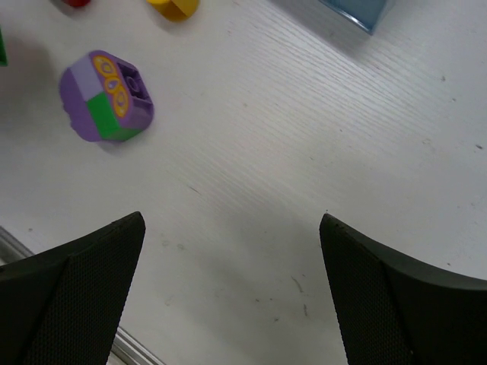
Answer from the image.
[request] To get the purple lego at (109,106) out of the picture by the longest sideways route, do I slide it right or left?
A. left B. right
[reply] B
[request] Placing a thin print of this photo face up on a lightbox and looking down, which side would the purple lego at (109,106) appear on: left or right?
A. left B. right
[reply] A
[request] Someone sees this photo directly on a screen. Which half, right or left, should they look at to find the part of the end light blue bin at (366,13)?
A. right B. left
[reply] A
